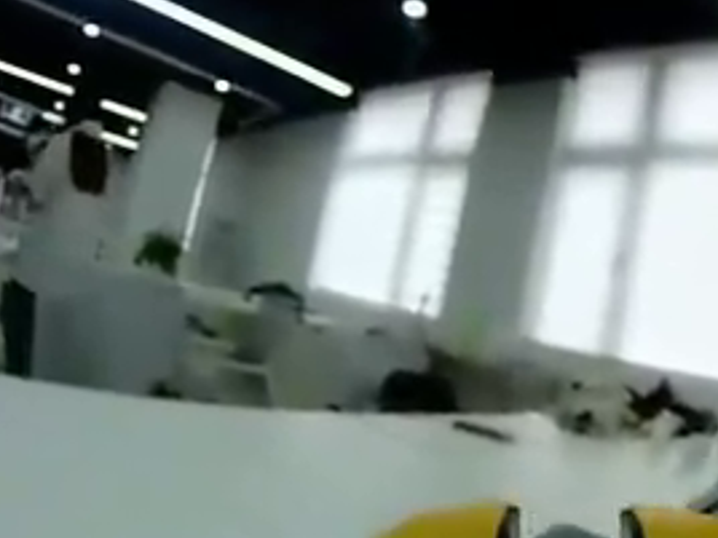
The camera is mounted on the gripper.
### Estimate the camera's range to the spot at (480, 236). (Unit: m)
approx. 3.33 m

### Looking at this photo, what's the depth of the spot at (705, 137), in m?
approx. 2.30 m

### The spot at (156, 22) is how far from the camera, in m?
approx. 4.37 m

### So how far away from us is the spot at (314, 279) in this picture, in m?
approx. 4.59 m

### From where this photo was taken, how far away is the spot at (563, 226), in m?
approx. 2.88 m

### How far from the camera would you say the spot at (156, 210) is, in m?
approx. 5.33 m

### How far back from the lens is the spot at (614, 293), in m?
approx. 2.58 m

